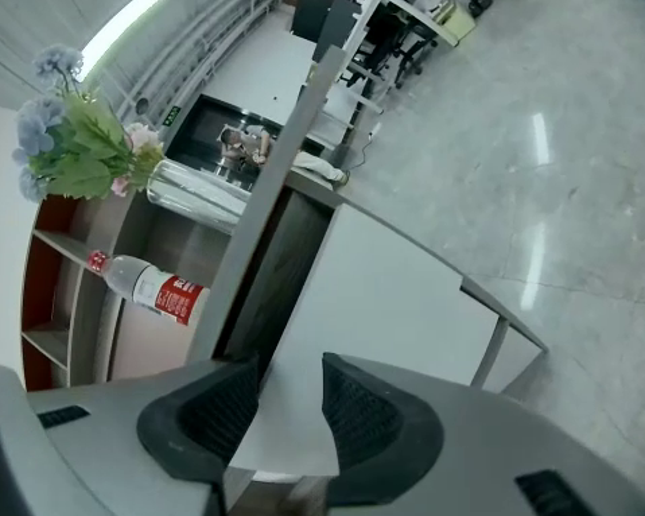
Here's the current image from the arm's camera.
What is the true 3D distance from pixel column 208, row 170 to pixel column 278, row 104? A rough figure will do. Spell it out.
Answer: One hundred sixty-four centimetres
Is the separation between pixel column 208, row 170 and the camera under 200 centimetres?
Answer: No
which one closer to camera, pixel column 199, row 108 or pixel column 249, row 298?
Answer: Pixel column 249, row 298
I'd like to know which is nearer the camera: pixel column 420, row 220 or pixel column 318, row 381.
Answer: Pixel column 318, row 381
Find the distance between pixel column 171, row 307 and the camera. A rough figure will do. Spell it out.
Answer: Twenty-two centimetres
How far is pixel column 278, row 104 from me, looking through this camera? A rough figure will do. Spell it out.
Answer: Two hundred eighty-seven centimetres
